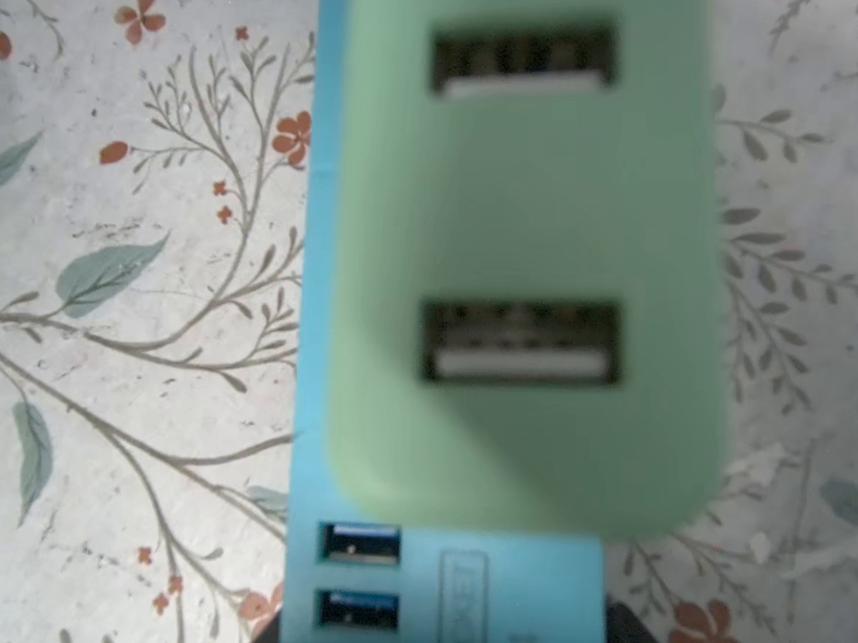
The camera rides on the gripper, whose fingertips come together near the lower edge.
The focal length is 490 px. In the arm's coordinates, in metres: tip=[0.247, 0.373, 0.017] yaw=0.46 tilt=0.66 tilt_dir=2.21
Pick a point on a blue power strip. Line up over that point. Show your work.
Blue power strip: pixel (441, 635)
Going straight down, the gripper lands at: (451, 628)
Offset right in the picture ≈ 0.003 m
Offset up in the picture ≈ 0.009 m
Picture right, in the arm's axes = (cos(yaw), sin(yaw)) = (cos(0.46), sin(0.46)) = (0.896, 0.444)
Picture up, in the arm's axes = (-sin(yaw), cos(yaw)) = (-0.444, 0.896)
Move = offset right × picture right + offset up × picture up = 0.003 × (0.896, 0.444) + 0.009 × (-0.444, 0.896) = (-0.001, 0.009) m
Goal = tip + move = (0.247, 0.373) + (-0.001, 0.009) = (0.246, 0.382) m
Distance to move = √((-0.001)² + 0.009²) = 0.009 m
Lined up already (within 0.02 m)? 0.009 < 0.02, so yes
